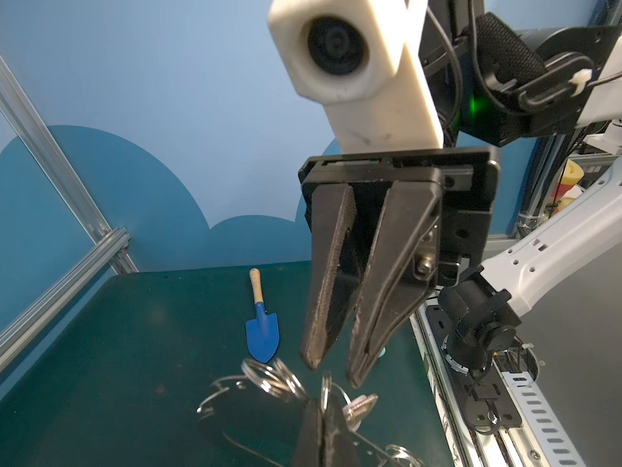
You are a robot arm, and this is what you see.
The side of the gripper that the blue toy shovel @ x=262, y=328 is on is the left.
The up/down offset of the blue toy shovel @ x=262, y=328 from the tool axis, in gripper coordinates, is 9 in down.
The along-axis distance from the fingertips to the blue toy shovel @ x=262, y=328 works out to 13 in.
